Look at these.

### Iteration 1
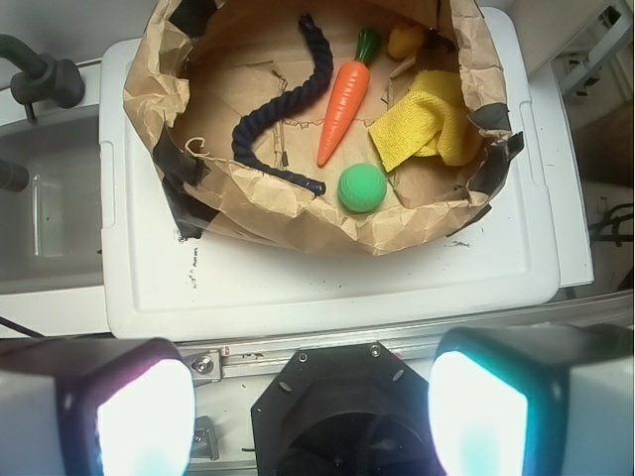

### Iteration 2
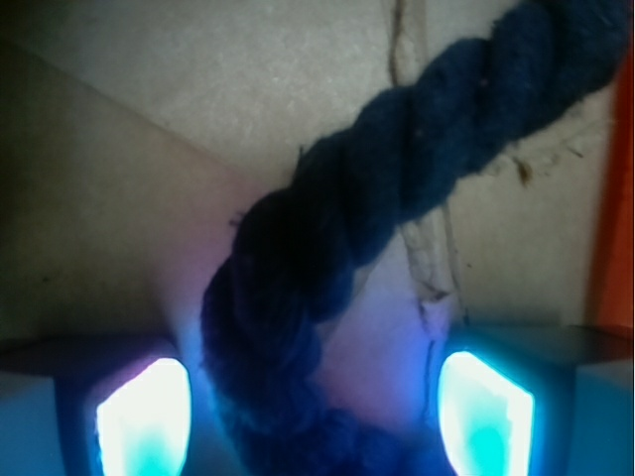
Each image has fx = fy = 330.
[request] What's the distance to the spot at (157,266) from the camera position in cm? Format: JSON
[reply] {"estimate_cm": 7.9}
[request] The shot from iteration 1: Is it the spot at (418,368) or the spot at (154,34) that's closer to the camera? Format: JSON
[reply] {"estimate": "spot at (154,34)"}
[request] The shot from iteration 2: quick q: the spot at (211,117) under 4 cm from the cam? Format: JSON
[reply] {"estimate": false}
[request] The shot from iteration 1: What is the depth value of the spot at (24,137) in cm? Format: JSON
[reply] {"estimate_cm": 32.2}
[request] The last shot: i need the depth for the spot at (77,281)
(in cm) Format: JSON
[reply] {"estimate_cm": 7.8}
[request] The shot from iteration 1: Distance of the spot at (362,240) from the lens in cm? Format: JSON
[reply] {"estimate_cm": 18.1}
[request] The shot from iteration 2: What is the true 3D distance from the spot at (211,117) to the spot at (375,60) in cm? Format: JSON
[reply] {"estimate_cm": 4.2}
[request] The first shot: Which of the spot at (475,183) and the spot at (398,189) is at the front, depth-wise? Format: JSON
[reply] {"estimate": "spot at (475,183)"}
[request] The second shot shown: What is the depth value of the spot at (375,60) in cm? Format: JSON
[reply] {"estimate_cm": 7.7}
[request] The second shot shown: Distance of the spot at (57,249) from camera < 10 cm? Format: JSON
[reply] {"estimate": true}
